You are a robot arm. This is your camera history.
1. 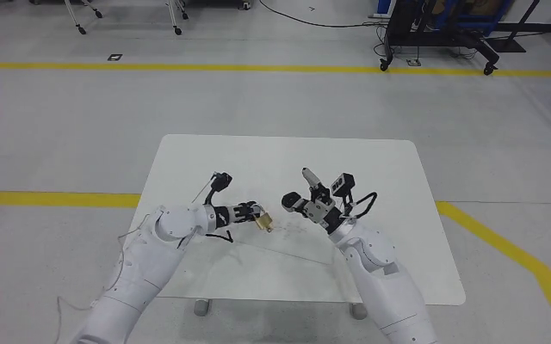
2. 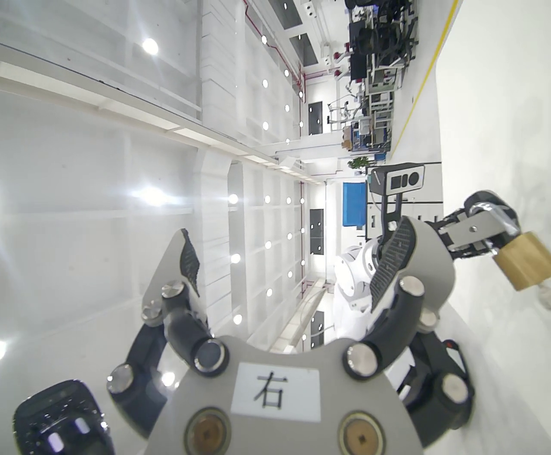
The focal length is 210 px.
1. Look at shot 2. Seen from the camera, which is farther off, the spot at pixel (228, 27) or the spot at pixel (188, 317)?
The spot at pixel (228, 27).
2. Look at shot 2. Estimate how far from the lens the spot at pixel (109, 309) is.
Roughly 9.4 feet.
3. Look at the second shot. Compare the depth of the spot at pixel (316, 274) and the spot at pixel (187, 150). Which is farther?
The spot at pixel (316, 274).
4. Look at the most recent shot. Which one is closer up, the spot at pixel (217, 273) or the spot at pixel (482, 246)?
The spot at pixel (482, 246).
